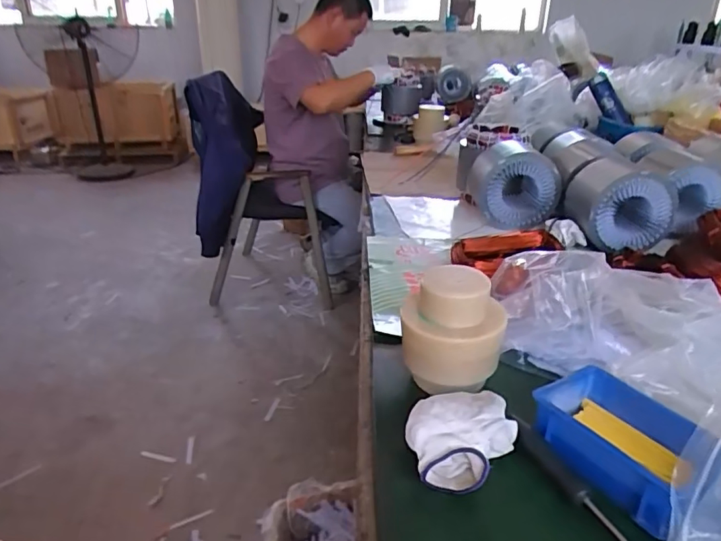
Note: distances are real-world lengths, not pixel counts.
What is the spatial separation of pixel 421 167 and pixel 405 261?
0.575 m

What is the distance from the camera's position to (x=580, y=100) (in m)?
2.167

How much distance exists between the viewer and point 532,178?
1.095 m

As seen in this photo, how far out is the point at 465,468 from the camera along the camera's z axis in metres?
0.480

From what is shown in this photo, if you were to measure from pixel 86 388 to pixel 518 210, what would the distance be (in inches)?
66.81

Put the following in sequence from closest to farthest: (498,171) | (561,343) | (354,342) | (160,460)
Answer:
(561,343) → (498,171) → (160,460) → (354,342)

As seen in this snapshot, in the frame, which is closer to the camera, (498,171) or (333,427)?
(498,171)

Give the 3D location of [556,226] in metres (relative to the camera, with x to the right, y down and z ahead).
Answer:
(0.392, -0.088, 1.050)

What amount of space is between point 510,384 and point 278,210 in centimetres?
177.4

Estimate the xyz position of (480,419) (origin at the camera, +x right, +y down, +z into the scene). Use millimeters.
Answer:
(113, 141, 497)

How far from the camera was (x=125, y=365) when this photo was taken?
2.118 metres

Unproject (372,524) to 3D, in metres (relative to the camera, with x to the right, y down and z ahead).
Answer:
(0.010, 0.216, 0.447)

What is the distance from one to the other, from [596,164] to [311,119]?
133.0cm

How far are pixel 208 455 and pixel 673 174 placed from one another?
1462 mm

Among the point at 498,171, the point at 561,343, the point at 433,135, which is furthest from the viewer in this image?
the point at 433,135

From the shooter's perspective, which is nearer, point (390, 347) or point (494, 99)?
point (390, 347)

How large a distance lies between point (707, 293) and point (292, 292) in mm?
2172

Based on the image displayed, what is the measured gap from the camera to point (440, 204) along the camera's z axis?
4.389ft

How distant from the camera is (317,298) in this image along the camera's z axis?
264.0 centimetres

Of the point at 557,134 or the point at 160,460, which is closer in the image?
the point at 557,134

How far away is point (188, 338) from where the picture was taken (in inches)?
89.53

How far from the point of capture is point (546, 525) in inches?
17.41

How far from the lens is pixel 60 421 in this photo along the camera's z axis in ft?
6.013
